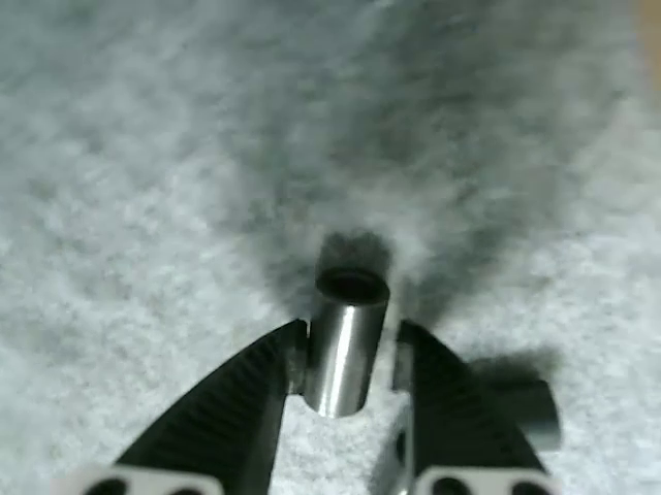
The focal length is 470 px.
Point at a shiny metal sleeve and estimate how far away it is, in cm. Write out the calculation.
Position in the image: (347, 350)
Opposite edges: (335, 416), (355, 267)
Apparent span = √((355 − 335)² + (416 − 267)²) = 150 px
Real span ≈ 3.6 cm
Depth = focal length × real span ÷ apparent span = 470 × 3.6 ÷ 150 = 11.3 cm
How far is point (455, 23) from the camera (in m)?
0.09
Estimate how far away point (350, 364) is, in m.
0.10
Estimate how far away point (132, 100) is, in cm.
10.1
